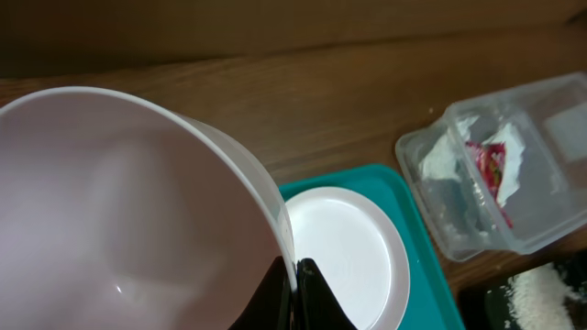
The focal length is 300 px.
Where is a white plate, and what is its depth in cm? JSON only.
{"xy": [345, 232], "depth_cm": 36.7}
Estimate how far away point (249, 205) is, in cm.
12.2
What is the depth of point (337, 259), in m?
0.353
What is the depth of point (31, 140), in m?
0.107
